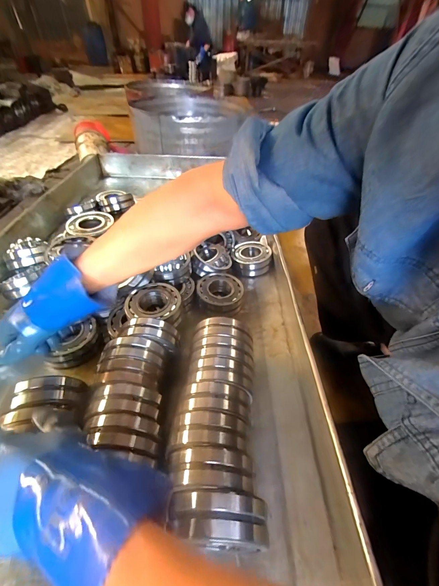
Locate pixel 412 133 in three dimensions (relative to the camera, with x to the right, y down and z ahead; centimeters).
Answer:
(12.5, -10.4, 17.1)

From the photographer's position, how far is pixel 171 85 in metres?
2.245

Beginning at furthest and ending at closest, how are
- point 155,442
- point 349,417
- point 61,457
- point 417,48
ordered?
1. point 349,417
2. point 155,442
3. point 61,457
4. point 417,48

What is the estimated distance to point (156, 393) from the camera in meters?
0.400

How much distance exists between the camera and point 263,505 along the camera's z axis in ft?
0.989

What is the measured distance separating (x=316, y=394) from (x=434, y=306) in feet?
1.044

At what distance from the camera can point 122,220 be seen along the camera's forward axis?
1.113ft

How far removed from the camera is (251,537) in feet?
0.889

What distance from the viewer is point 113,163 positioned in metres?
1.271

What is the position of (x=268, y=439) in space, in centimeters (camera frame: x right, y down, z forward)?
(8.1, 24.2, 43.5)

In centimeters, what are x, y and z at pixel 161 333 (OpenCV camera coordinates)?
(-10.3, 7.2, 46.5)

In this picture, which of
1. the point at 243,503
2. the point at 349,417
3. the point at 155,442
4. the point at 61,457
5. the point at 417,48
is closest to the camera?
the point at 417,48

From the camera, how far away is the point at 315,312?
83.0 cm

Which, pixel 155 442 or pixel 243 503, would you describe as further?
pixel 155 442

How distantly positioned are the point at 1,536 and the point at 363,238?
15.64 inches

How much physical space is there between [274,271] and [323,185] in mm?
498

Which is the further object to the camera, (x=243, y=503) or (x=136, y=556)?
(x=243, y=503)

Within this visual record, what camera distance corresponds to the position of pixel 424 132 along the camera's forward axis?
0.164 m

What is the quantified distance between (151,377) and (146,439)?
0.295 ft

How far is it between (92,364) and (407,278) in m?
0.562

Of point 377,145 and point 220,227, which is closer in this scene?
point 377,145

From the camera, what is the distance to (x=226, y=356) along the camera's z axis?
0.424 m

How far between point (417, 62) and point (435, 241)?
0.126 m
